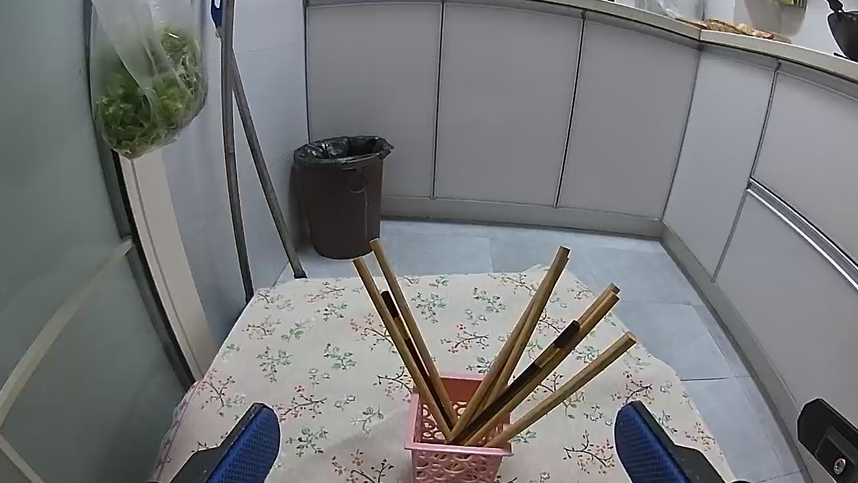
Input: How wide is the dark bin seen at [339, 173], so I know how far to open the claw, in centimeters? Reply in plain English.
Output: The width across the dark bin seen at [339, 173] works out to 22.7 centimeters.
